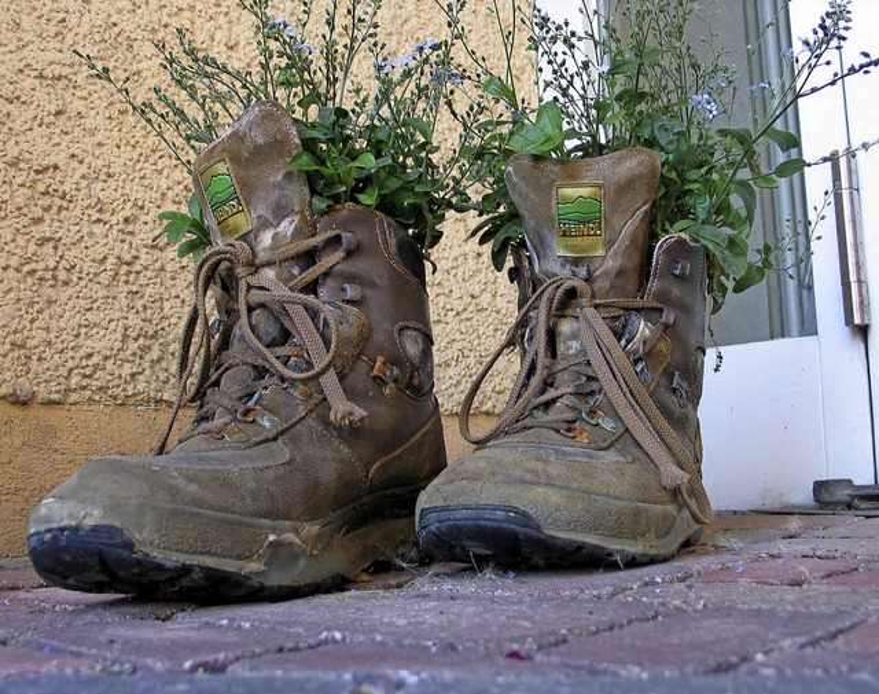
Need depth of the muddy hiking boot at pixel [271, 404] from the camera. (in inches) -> 31.4
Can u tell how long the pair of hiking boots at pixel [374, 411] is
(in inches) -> 14.4
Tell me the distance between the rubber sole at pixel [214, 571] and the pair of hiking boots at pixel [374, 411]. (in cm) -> 15.5
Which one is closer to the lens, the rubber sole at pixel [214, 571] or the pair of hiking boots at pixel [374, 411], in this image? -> rubber sole
